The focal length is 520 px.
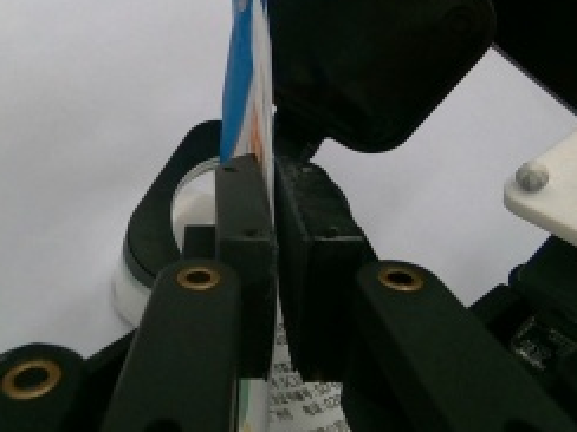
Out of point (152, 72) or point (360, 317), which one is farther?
point (152, 72)

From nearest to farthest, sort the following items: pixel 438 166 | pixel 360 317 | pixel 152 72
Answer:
pixel 360 317
pixel 152 72
pixel 438 166

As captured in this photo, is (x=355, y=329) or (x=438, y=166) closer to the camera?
(x=355, y=329)

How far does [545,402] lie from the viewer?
57mm

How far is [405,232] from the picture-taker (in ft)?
1.06

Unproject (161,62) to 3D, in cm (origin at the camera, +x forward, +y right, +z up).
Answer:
(30.6, -7.8, 9.5)

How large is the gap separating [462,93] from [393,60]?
0.780 feet

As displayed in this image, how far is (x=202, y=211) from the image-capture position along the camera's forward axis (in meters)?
0.19

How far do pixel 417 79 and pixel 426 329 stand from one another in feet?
0.44

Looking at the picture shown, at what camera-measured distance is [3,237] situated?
9.03 inches

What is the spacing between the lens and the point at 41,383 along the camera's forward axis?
0.189ft

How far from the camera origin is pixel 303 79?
19.6 centimetres

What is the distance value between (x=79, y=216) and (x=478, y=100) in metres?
0.30

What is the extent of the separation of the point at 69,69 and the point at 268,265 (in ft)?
0.82

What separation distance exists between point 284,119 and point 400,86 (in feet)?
0.16

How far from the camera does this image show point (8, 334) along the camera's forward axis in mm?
215

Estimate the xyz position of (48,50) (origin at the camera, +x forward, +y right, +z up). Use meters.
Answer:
(0.279, -0.140, 0.097)

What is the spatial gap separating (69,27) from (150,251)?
0.19 m

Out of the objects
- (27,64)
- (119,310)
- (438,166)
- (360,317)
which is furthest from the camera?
(438,166)

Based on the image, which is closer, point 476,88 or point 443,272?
point 443,272

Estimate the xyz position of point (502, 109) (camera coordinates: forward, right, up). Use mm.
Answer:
(405, 158, 80)

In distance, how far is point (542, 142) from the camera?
15.96 inches

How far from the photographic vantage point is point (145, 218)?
17.6cm
